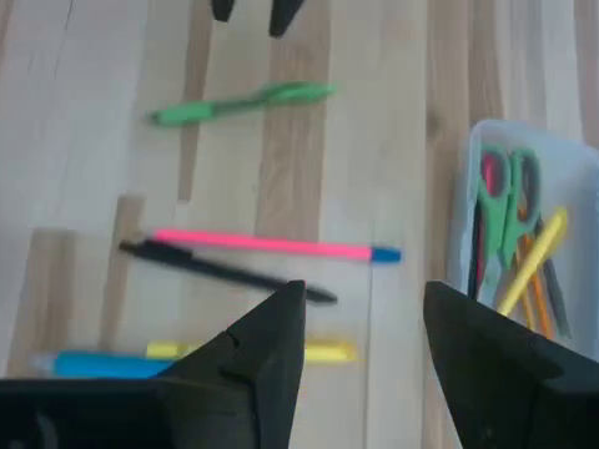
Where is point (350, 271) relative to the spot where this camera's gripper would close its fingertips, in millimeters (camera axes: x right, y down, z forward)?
(19, 15, 187)

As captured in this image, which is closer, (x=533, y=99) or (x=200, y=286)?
(x=200, y=286)

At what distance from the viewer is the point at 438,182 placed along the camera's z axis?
0.326 m

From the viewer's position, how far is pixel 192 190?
10.93 inches

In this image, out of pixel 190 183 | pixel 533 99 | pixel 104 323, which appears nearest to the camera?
pixel 104 323

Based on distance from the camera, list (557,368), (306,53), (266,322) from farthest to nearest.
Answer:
1. (306,53)
2. (266,322)
3. (557,368)

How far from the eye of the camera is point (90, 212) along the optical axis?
26.0cm

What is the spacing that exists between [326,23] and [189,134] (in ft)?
0.475

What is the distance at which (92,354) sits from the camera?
242 mm

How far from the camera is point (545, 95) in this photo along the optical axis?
14.65 inches

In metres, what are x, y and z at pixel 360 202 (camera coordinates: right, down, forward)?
(0.046, -0.016, 0.306)

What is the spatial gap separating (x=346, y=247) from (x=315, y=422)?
120mm

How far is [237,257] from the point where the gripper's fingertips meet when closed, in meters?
0.179

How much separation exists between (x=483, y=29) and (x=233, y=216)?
29.1cm

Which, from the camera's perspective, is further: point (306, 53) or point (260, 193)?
point (306, 53)

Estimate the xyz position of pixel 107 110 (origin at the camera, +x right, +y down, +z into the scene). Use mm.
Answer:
(-124, -74, 273)

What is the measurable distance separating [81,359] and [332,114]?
23.2cm

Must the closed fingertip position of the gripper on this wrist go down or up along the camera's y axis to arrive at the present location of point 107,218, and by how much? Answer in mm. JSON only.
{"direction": "up", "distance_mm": 23}

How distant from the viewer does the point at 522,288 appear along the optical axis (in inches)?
12.07

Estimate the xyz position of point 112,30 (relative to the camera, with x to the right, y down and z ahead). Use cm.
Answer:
(-12.5, -13.1, 28.2)

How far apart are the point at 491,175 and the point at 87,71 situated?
0.296 meters

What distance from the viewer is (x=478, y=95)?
0.351 meters

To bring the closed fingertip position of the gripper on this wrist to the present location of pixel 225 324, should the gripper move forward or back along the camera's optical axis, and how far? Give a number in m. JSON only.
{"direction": "forward", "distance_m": 0.160}

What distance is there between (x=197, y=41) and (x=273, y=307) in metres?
0.264

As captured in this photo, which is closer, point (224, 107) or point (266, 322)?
point (266, 322)

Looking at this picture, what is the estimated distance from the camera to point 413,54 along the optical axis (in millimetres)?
341

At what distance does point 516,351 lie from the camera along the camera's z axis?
2.54 inches
